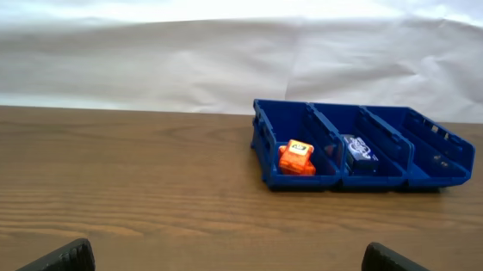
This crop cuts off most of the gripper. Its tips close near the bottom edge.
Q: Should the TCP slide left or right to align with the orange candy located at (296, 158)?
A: Right
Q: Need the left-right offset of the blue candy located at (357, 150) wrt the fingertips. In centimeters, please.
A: Right 18.8 cm
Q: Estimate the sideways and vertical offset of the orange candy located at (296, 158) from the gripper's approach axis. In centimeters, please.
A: Right 8.7 cm, then down 10.8 cm
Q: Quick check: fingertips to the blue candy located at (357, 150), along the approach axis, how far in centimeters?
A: Roughly 33.1 cm
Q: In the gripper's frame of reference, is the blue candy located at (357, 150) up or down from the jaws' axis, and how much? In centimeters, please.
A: Down 11.1 cm
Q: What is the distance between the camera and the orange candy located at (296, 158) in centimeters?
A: Roughly 39.9 cm
